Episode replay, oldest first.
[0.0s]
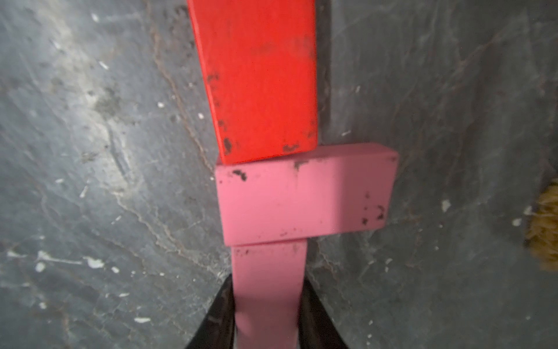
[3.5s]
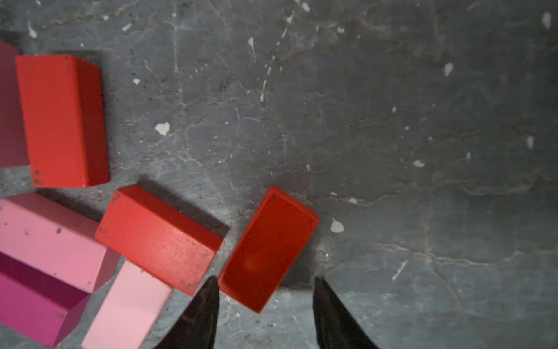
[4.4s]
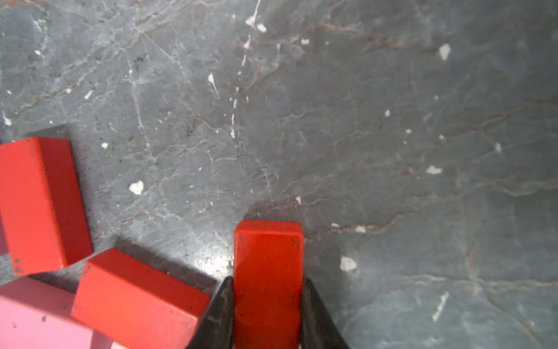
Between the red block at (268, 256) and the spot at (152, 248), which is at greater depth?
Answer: The spot at (152, 248).
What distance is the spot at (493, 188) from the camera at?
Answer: 8.5 cm.
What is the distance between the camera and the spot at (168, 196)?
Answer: 10.2 cm.
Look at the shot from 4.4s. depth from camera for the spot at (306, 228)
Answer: 9.5 cm.
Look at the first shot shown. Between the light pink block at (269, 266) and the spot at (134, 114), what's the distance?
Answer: 6.7 cm.
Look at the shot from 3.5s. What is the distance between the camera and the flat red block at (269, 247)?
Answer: 10.2 cm.
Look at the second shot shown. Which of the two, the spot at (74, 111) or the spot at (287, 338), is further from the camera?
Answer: The spot at (287, 338).
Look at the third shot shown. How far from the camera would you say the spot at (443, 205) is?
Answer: 8.8 cm.
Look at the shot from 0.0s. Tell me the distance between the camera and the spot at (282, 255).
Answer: 7.0 cm.
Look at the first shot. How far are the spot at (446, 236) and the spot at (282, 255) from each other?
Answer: 9.7 cm.
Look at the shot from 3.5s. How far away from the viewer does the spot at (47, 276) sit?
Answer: 11.6 cm.
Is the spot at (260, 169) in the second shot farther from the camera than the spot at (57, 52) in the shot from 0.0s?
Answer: Yes.
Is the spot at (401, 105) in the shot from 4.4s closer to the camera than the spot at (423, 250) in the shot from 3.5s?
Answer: Yes.
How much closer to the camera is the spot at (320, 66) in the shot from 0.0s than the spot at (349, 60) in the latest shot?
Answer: 2.1 cm.
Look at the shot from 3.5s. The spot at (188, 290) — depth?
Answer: 10.6 cm.
